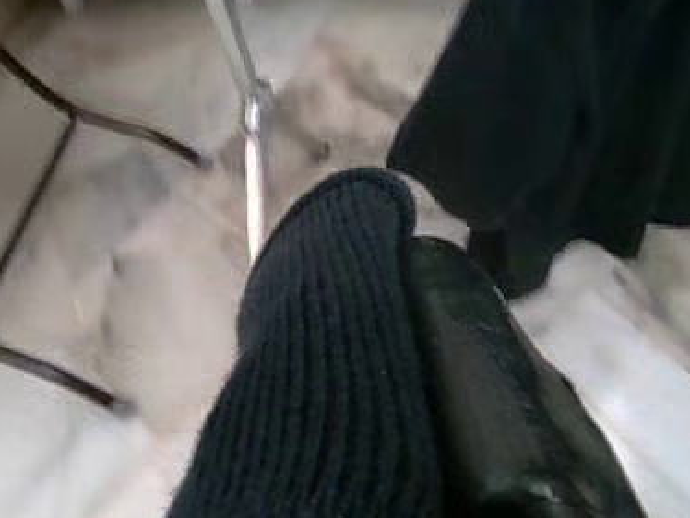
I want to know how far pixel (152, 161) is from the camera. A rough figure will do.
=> ~1.18 m
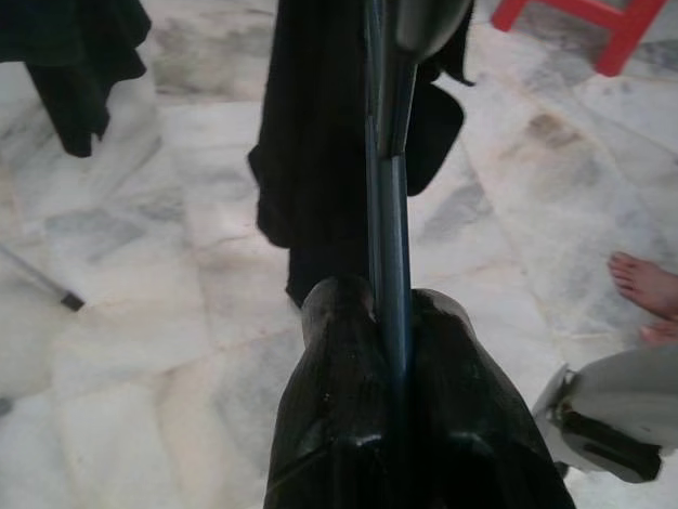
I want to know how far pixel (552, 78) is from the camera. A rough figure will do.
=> ~1.05 m
